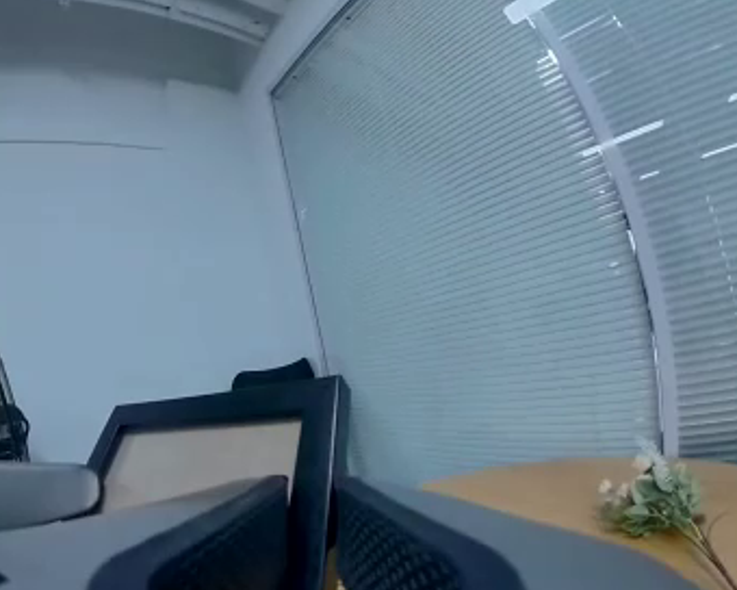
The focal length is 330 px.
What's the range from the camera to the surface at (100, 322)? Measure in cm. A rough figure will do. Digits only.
92
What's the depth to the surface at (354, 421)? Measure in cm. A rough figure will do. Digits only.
117
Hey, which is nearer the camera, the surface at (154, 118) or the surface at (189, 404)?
surface at (189, 404)
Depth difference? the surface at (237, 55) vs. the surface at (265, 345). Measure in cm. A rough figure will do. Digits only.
26
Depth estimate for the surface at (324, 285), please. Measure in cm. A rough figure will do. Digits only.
125
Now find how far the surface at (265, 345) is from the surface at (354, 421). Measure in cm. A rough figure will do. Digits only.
49
